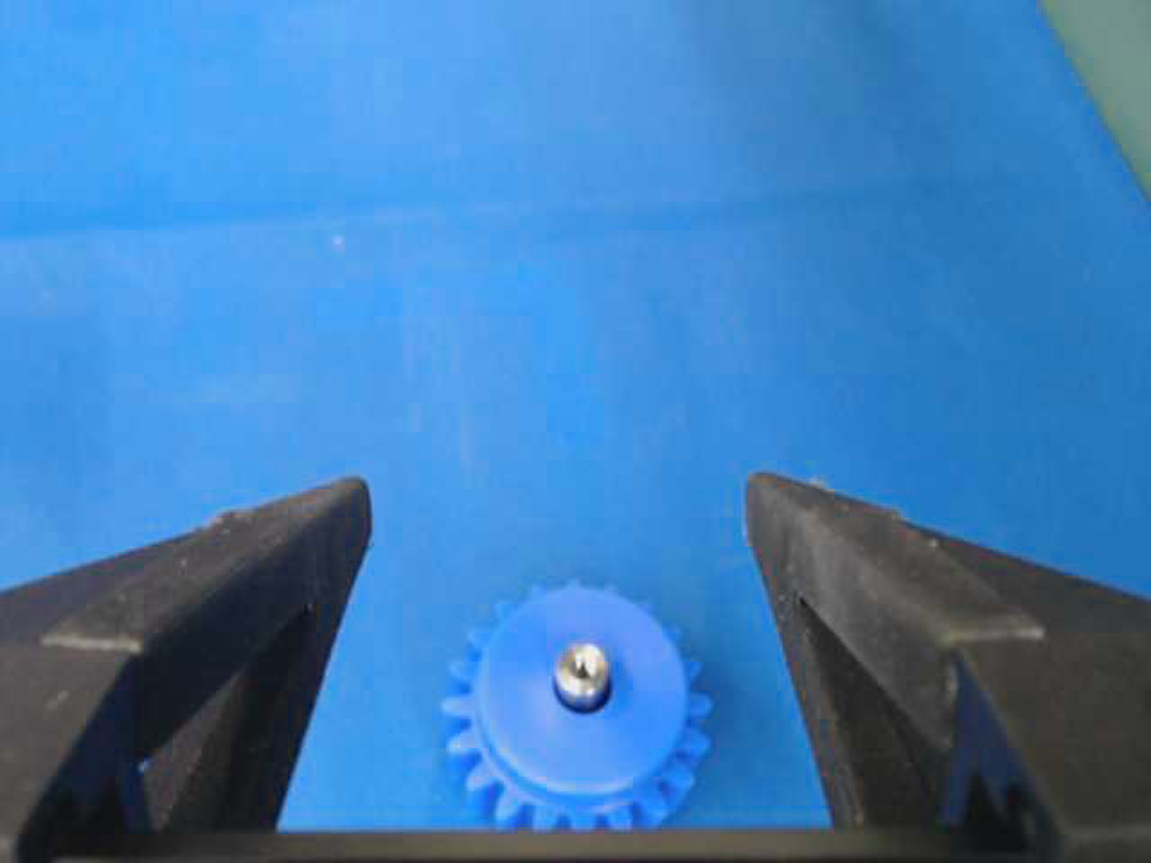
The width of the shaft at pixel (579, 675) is 1.2 centimetres.
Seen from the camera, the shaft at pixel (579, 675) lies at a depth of 25.8 centimetres.
